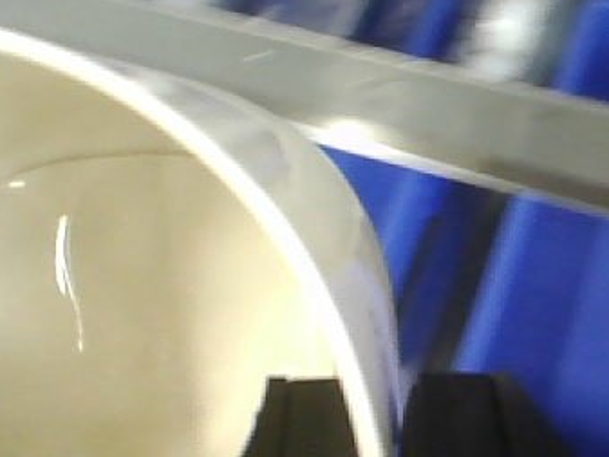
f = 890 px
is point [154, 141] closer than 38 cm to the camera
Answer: Yes.
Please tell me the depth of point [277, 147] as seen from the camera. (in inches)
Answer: Maybe 4.6 in.
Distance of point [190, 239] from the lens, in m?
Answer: Close to 0.175 m.
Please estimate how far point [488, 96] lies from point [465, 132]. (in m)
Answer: Somewhere around 0.019 m.
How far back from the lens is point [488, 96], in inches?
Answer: That's 15.2 in.
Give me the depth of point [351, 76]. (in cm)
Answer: Looks like 39.8 cm.
